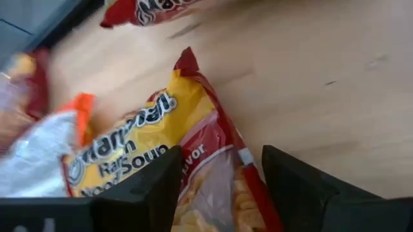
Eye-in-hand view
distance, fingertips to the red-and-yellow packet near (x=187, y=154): 2.0 cm
